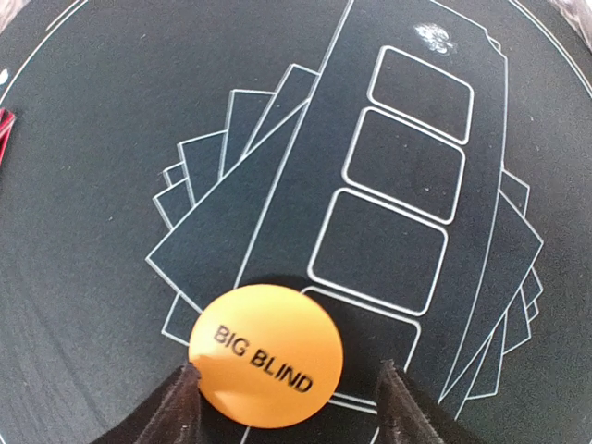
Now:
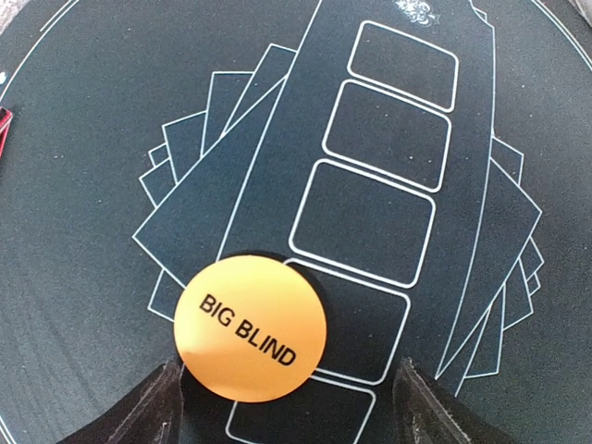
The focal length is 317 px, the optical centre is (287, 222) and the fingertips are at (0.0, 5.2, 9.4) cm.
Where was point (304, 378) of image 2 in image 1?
[322, 404]
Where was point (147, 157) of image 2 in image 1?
[162, 176]
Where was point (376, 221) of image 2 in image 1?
[393, 251]
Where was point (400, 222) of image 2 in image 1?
[414, 252]
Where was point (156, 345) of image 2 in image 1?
[170, 368]
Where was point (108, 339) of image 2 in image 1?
[118, 361]
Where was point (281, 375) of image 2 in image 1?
[297, 401]
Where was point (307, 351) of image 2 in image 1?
[324, 378]
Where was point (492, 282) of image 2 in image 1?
[495, 310]
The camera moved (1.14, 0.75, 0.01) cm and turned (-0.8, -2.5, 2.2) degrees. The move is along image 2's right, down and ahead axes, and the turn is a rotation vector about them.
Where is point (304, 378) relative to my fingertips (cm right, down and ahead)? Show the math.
Same point in image 1: (322, 404)
Lens distortion: large, but it mostly cancels out here
Corrected for the turn = (322, 404) rotated by (0.8, 2.5, -2.2) degrees = (343, 398)
Shift in x = 343 − 304 = 39 px
Pixels from centre = 343 − 287 = 56 px
Depth = (focal length × move right − pixels from centre × move ahead) / shift = (317 × 1.14 − 56 × 0.01) / 39 = (361.38 − 0.56) / 39 = 360.82 / 39 = 9.3 cm
Right of the camera ≈ 0.5 cm
Down from the camera ≈ 4.9 cm
From the fingertips = (right, down, depth) − fingertips = (0.5, 4.9, 9.3) − (0.0, 5.2, 9.4) = (0.5, -0.3, -0.1) cm
Would closing now pinch that exact spot? yes
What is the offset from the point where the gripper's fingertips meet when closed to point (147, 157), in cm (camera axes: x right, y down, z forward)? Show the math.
Same point in image 1: (162, 176)
Lens distortion: too large to triangulate
Estimated depth ≈ 10.7 cm
Right of the camera ≈ -5.1 cm
Down from the camera ≈ -2.4 cm
From the fingertips = (right, down, depth) − fingertips = (-5.1, -2.4, 10.7) − (0.0, 5.2, 9.4) = (-5.1, -7.6, 1.3) cm
Would closing now pinch that exact spot? no
